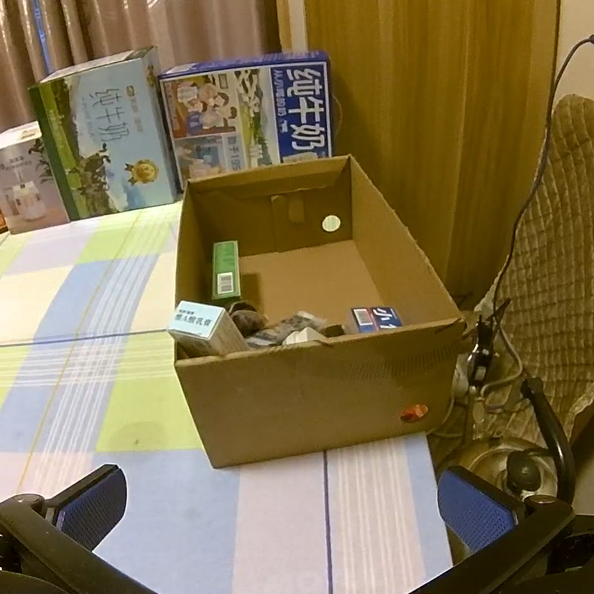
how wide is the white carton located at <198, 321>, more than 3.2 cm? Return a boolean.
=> true
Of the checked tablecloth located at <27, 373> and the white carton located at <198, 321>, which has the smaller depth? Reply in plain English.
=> Of the checked tablecloth located at <27, 373> and the white carton located at <198, 321>, the lower depth value goes to the white carton.
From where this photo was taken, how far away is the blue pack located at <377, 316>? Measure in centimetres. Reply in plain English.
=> Seen from the camera, the blue pack located at <377, 316> lies at a depth of 48.3 cm.
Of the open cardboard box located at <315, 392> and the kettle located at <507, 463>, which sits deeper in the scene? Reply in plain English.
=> When the open cardboard box located at <315, 392> and the kettle located at <507, 463> are compared by camera distance, the farther is the kettle.
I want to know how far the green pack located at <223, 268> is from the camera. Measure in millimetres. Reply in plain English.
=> In camera coordinates, the green pack located at <223, 268> has a depth of 535 mm.
